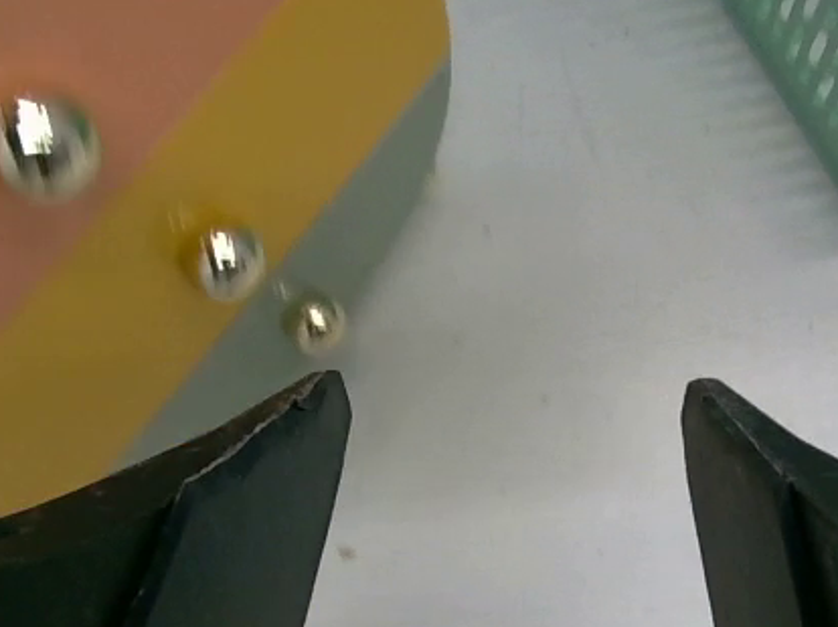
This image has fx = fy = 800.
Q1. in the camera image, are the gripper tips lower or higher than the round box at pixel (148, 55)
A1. lower

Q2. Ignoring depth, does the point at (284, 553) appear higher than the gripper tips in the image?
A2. no

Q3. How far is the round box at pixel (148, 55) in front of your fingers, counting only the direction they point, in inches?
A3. 2.8 in

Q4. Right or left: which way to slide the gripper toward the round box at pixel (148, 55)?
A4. left

